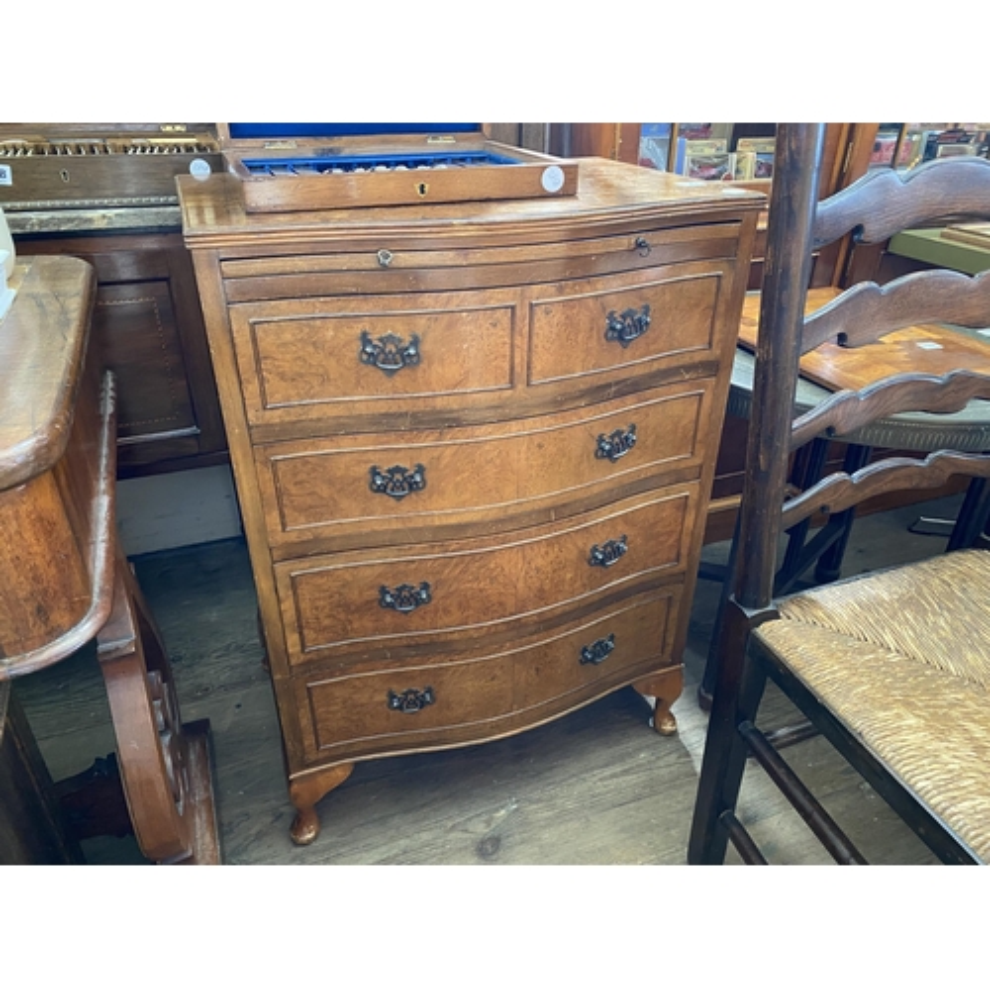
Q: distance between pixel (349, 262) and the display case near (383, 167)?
Roughly 22.5 cm
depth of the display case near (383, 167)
Roughly 106.9 cm
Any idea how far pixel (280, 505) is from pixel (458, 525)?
Roughly 17.2 cm
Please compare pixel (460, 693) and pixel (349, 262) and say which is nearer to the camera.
Pixel (349, 262)
